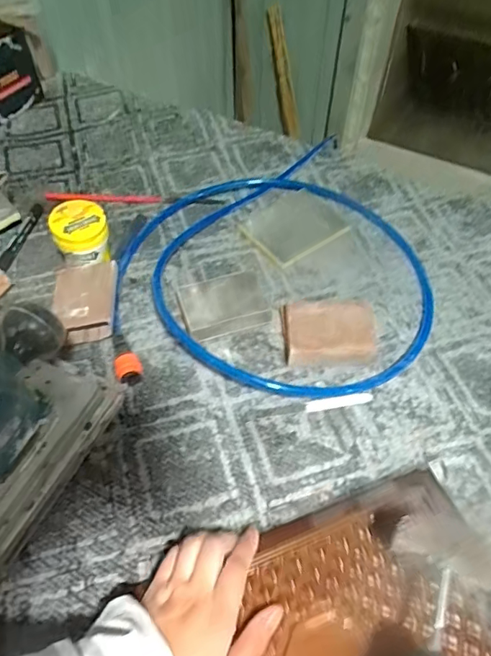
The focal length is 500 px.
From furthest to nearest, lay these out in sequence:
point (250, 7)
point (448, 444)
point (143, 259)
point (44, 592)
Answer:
point (250, 7) > point (143, 259) > point (448, 444) > point (44, 592)

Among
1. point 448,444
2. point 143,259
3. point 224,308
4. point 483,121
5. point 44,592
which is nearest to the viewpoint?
point 44,592

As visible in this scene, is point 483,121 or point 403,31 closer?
point 403,31

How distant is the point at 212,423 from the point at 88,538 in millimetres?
155

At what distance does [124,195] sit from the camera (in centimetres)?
73.0

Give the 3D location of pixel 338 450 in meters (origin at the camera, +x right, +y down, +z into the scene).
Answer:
(0.092, 0.122, 0.495)

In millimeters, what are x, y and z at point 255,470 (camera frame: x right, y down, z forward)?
(9, 138, 482)

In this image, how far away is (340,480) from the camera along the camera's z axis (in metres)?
0.477

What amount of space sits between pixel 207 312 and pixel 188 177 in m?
0.287

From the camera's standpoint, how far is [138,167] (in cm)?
77.0

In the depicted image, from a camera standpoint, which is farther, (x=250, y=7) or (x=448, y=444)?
(x=250, y=7)

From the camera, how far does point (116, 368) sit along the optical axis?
52.2 cm

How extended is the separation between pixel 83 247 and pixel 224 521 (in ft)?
1.136

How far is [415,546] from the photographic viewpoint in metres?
0.369

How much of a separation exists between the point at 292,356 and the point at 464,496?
0.699 feet

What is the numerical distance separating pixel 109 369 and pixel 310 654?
0.330 meters

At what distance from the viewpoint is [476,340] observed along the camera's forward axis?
0.583 meters

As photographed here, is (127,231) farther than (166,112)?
No

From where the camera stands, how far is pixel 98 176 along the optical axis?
765 millimetres

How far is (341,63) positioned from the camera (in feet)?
5.013

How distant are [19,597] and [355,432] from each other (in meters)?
0.336

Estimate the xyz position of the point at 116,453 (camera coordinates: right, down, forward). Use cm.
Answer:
(-12.7, 12.4, 49.1)

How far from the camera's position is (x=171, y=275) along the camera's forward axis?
25.11 inches
